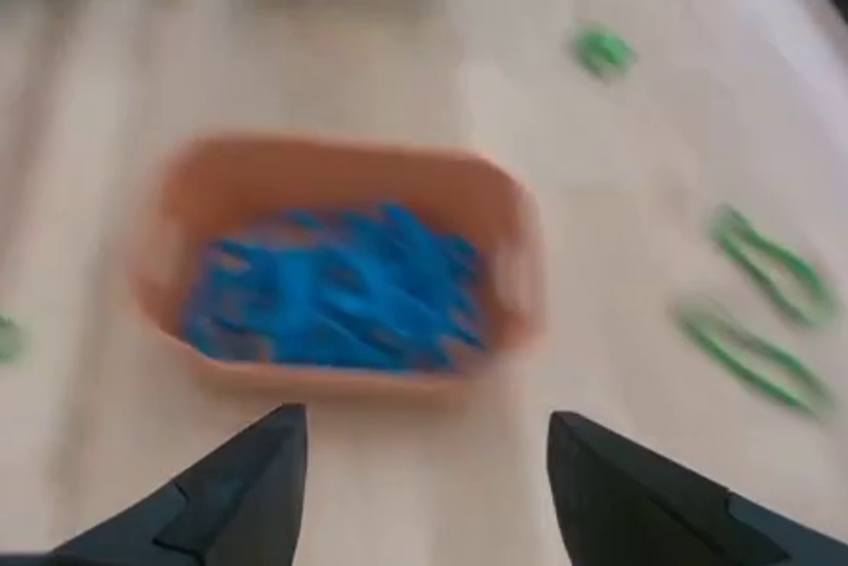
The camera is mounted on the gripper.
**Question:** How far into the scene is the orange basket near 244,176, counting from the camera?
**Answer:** 27.8 cm

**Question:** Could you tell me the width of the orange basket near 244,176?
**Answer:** 10.9 cm

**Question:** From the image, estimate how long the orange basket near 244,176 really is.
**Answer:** 15.8 cm

